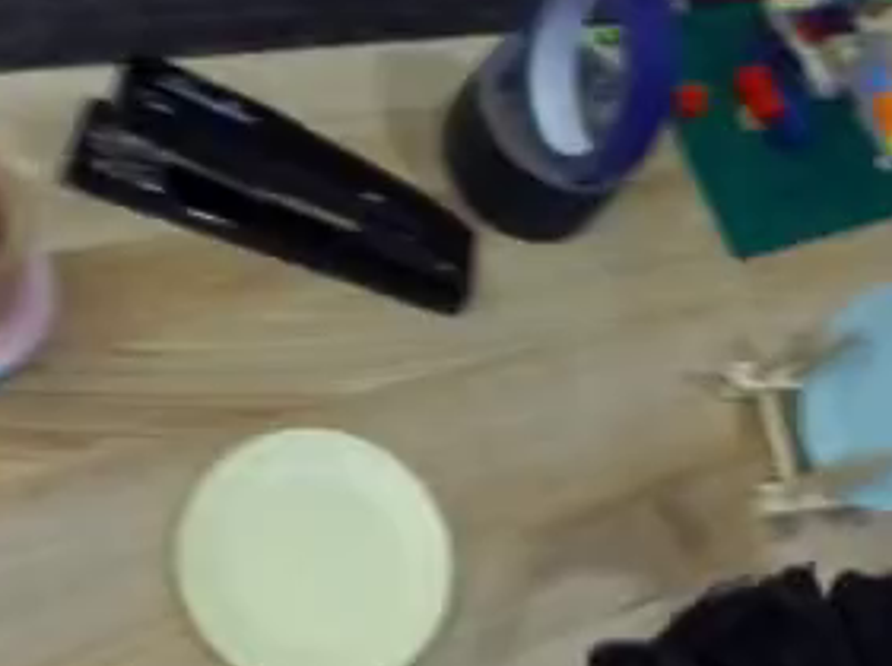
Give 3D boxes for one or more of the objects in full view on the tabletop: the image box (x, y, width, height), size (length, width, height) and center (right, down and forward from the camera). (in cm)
- black stapler: [63, 57, 410, 257], [17.7, 3.9, 5.0], [-6.7, -5.8, 53.1] cm

